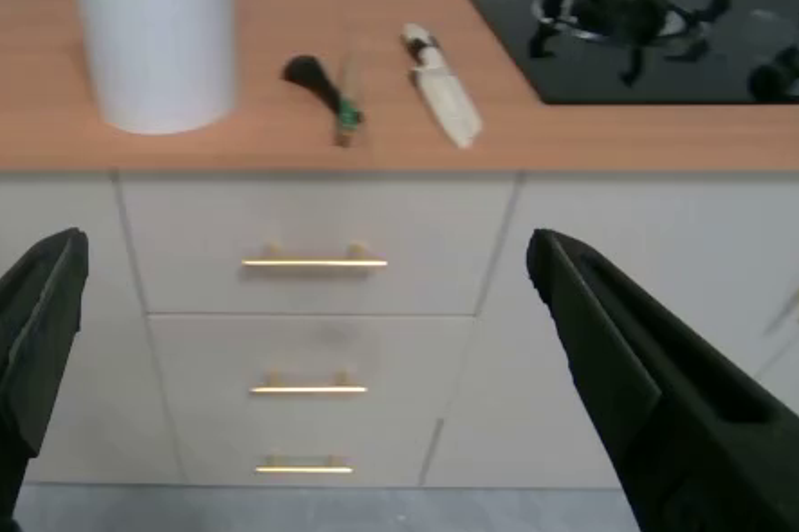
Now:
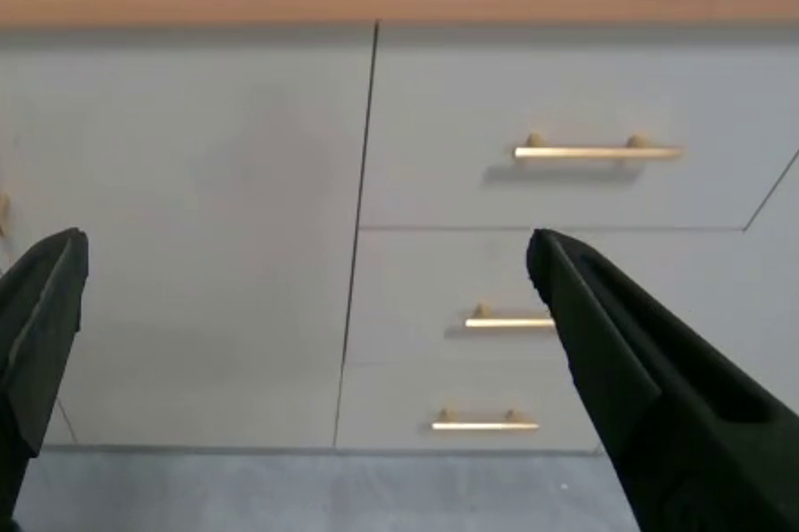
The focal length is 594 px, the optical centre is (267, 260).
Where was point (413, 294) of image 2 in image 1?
[210, 364]
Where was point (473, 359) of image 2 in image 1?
[282, 414]
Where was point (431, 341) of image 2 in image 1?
[240, 400]
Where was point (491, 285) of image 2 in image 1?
[275, 357]
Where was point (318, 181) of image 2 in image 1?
[99, 279]
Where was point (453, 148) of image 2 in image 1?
[203, 256]
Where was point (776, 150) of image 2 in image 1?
[477, 258]
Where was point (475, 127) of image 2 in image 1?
[215, 241]
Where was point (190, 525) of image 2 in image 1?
out of view
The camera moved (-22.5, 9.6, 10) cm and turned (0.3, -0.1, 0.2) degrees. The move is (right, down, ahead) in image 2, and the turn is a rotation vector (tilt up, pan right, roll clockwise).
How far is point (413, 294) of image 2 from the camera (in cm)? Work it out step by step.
Same point in image 1: (210, 364)
Lens distortion: small
Without the rotation = (210, 364) rotated by (-0.3, 0.1, -0.2) degrees = (211, 367)
Disparity in x = 211 - 413 = -202 px
Pixels from centre = 211 - 267 = -56 px
Depth = (focal length * move right - pixels from centre * move ahead) / disparity = (594 * (-22.5) - (-56) * 10) / (-202) = (-13365 - (-560)) / (-202) = -12805 / (-202) = 63.4 cm
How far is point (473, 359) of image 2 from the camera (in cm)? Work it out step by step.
Same point in image 1: (282, 414)
Lens distortion: small
Without the rotation = (282, 414) rotated by (-0.3, 0.1, -0.2) degrees = (284, 417)
Disparity in x = 284 - 473 = -189 px
Pixels from centre = 284 - 267 = 17 px
Depth = (focal length * move right - pixels from centre * move ahead) / disparity = (594 * (-22.5) - 17 * 10) / (-189) = (-13365 - 170) / (-189) = -13535 / (-189) = 71.6 cm
